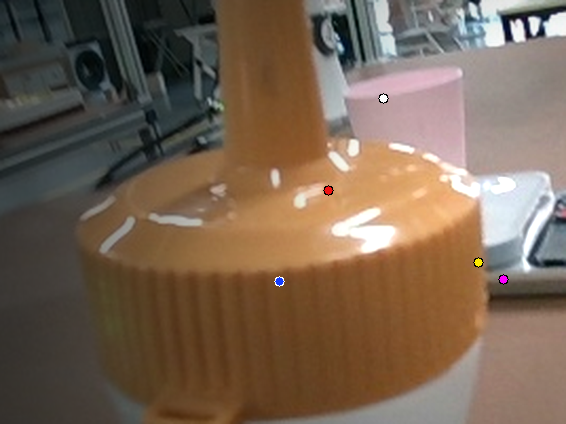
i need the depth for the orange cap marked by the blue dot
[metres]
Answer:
roughly 0.089 m
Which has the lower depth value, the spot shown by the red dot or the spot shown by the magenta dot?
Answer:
the spot shown by the red dot
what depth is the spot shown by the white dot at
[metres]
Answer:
roughly 0.478 m
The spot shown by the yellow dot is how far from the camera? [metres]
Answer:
roughly 0.103 m
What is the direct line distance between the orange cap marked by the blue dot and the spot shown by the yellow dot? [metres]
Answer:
roughly 0.029 m
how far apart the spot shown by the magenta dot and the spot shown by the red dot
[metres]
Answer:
roughly 0.361 m
